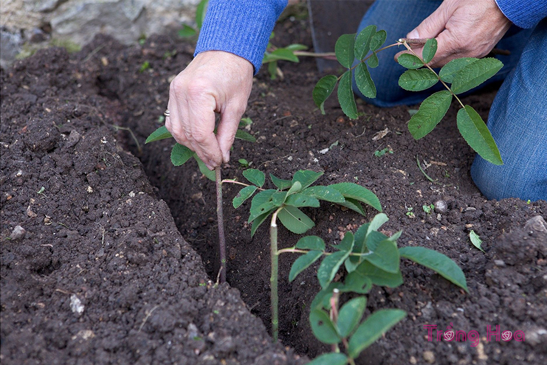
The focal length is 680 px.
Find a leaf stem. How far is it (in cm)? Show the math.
Pixel: (273, 275)
Endpoints: (275, 212), (275, 340)
Size in pixels = 340 - 212 = 128 px
Physical size ≈ 14.5 cm
Depth = focal length * physical size / size in pixels = 680 * 14.5 / 128 = 77.0 cm
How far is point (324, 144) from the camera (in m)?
1.02
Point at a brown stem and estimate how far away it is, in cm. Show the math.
Pixel: (220, 225)
Endpoints: (218, 166), (224, 281)
Size in pixels = sqrt((224 - 218)^2 + (281 - 166)^2) = 115 px
Physical size ≈ 14.9 cm
Depth = focal length * physical size / size in pixels = 680 * 14.9 / 115 = 88.1 cm
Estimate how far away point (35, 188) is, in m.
0.90
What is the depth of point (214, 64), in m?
0.84
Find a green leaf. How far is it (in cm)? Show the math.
Pixel: (436, 264)
Endpoints: (403, 247), (467, 284)
Size in pixels = sqrt((467 - 403)^2 + (284 - 247)^2) = 74 px
Physical size ≈ 7.8 cm
Depth = focal length * physical size / size in pixels = 680 * 7.8 / 74 = 71.7 cm
